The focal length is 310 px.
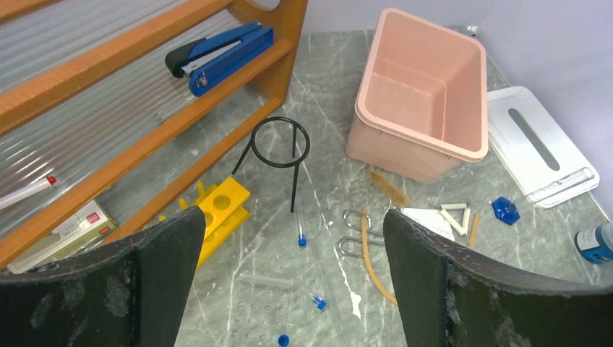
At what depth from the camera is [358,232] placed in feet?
1.73

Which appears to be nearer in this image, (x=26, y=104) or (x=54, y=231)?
(x=26, y=104)

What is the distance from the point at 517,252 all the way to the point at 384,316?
29.9 centimetres

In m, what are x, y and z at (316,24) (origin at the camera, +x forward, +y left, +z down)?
(0.723, -0.025, -0.352)

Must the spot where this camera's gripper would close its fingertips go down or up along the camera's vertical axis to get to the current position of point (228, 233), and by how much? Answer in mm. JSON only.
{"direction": "down", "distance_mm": 71}

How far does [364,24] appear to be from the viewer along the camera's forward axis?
767 mm

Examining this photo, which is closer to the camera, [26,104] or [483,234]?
[26,104]

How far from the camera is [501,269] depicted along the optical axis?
7.8cm

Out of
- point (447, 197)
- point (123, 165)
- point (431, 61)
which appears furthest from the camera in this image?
point (431, 61)

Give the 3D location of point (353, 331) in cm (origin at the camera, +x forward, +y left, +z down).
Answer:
(45.5, -7.1, 22.9)

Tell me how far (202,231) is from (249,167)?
15.84 inches

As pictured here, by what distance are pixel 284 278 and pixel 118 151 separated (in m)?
0.28

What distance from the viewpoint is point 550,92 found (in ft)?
2.49

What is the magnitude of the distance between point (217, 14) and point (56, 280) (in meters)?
0.50

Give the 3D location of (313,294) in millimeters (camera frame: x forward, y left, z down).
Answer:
(467, -11, 179)

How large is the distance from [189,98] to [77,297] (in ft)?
1.20

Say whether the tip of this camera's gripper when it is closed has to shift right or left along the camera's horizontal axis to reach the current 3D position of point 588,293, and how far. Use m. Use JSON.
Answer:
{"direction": "right", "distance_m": 0.046}

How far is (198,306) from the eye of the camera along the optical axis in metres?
0.43

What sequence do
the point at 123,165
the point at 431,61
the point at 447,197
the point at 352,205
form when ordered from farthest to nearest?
the point at 431,61 > the point at 447,197 > the point at 352,205 > the point at 123,165

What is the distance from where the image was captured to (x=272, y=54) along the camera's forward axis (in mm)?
455

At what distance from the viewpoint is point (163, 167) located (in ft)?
1.67

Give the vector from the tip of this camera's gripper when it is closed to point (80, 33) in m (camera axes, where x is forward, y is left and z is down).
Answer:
(0.109, 0.182, -0.136)

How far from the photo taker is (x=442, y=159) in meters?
0.50

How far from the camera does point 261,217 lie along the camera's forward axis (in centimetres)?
50.5

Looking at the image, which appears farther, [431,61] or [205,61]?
[431,61]

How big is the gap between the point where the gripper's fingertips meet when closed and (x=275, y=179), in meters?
0.40

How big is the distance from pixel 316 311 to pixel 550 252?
0.47 metres
